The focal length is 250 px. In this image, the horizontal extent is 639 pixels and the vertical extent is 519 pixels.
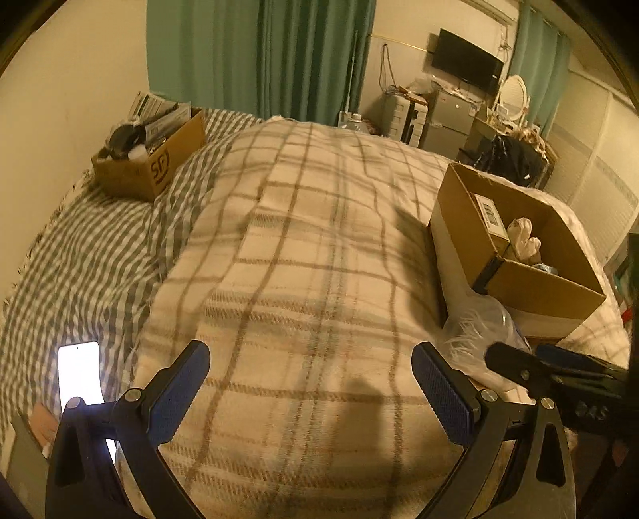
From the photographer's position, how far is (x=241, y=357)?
126 millimetres

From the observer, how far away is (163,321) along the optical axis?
155 millimetres

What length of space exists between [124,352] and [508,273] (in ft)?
1.17

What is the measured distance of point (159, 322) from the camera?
0.511ft

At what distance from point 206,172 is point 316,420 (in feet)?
1.03

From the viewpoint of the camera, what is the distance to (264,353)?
0.422 ft

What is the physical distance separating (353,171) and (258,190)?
133 millimetres

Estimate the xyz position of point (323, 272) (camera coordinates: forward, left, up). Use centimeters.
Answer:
(17.6, -0.9, 0.0)

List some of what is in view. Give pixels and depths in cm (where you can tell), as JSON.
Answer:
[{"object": "lit phone", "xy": [80, 371]}, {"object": "bottle", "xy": [479, 323], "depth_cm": 15.2}]

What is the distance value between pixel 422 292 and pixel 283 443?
17.4cm

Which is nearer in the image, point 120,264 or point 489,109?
point 120,264

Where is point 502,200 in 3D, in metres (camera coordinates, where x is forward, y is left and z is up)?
(0.261, -0.276, 0.105)

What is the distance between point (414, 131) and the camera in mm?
1572

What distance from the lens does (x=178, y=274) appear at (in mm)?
182

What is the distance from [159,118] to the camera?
0.29 m

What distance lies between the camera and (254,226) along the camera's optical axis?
20.2 cm

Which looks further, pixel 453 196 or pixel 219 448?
pixel 453 196

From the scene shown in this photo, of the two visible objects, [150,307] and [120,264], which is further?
[120,264]
